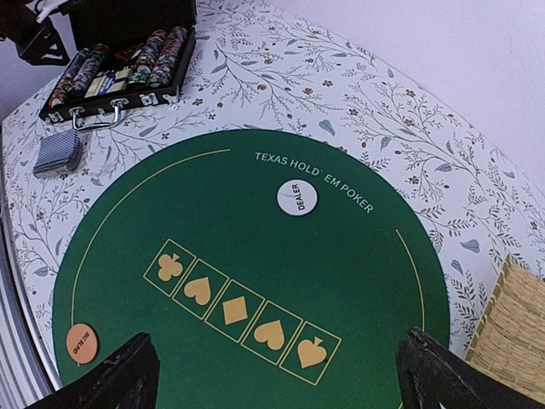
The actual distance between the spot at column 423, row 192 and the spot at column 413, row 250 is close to 85 mm.
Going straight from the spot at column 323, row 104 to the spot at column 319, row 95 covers 20 mm.
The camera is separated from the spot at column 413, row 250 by 309 mm.
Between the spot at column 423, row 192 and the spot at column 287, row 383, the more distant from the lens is the spot at column 423, row 192.
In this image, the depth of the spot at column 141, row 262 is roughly 312 mm.
